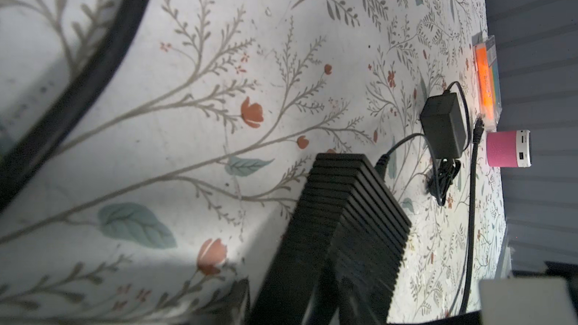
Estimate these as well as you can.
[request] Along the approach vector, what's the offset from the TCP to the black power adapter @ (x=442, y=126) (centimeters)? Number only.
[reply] 14.9
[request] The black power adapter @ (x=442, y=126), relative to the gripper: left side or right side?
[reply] right
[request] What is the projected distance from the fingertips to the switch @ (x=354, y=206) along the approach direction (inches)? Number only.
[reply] 1.0
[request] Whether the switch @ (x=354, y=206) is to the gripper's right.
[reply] Yes
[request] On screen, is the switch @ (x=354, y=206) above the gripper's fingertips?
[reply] Yes
